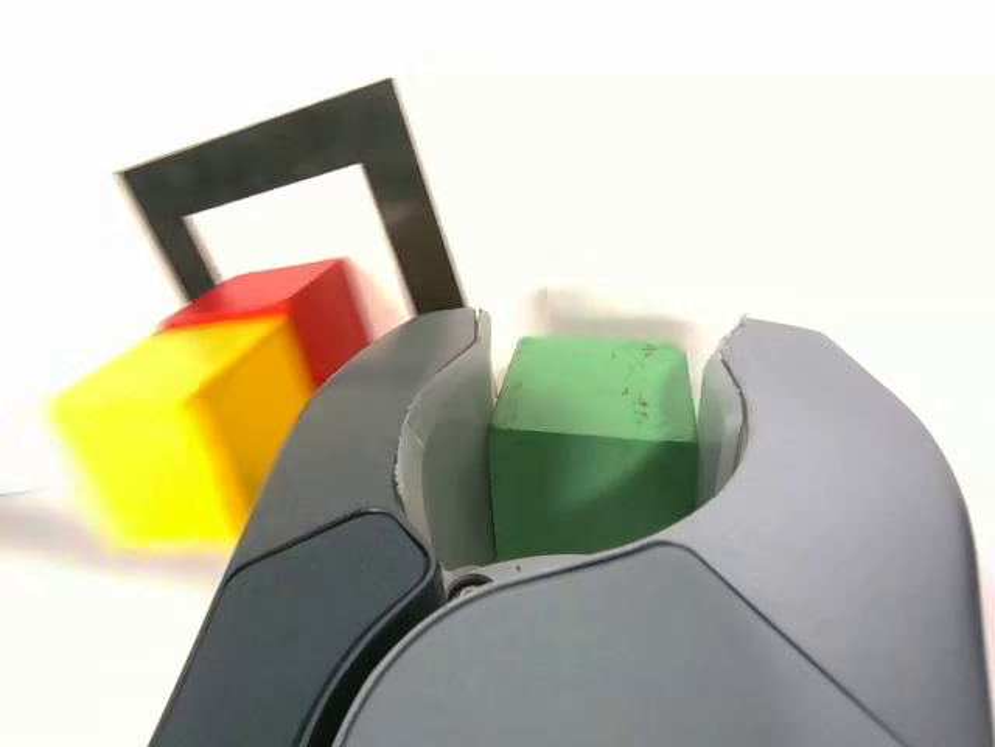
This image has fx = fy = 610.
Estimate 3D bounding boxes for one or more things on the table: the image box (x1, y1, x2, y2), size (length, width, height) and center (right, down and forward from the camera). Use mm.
- yellow cube: [51, 317, 311, 548], [40, 39, 81], [-68, 3, 166] mm
- red cube: [162, 258, 370, 388], [45, 23, 40], [-59, -22, 175] mm

